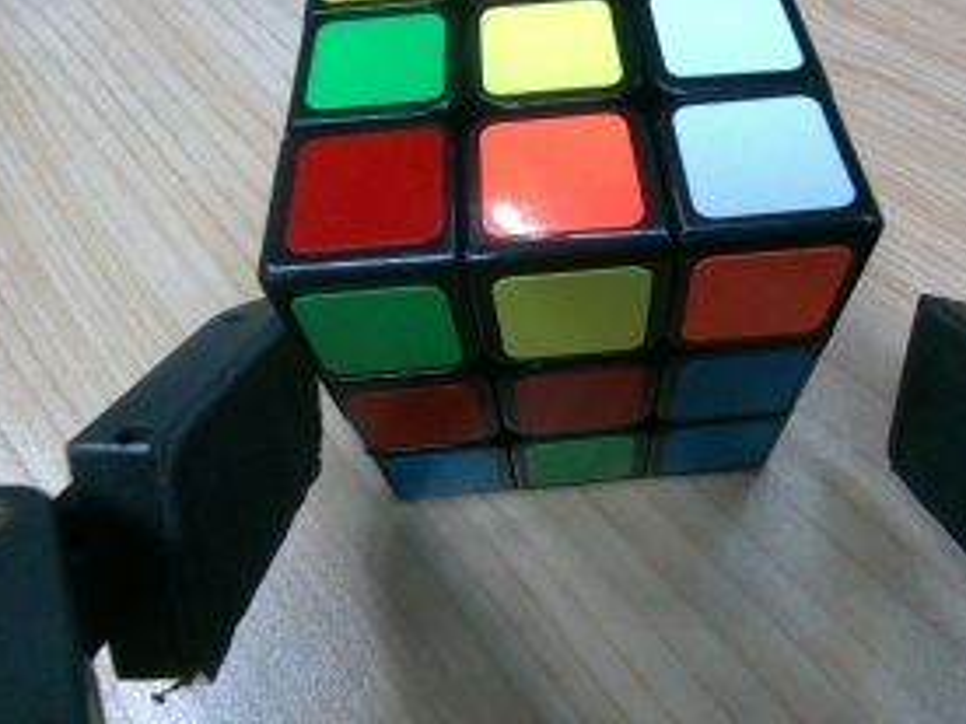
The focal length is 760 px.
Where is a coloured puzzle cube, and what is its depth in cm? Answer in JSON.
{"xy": [575, 225], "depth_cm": 5.9}
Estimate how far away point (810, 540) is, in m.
0.105
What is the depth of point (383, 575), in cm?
10.6
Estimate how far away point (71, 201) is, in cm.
14.9
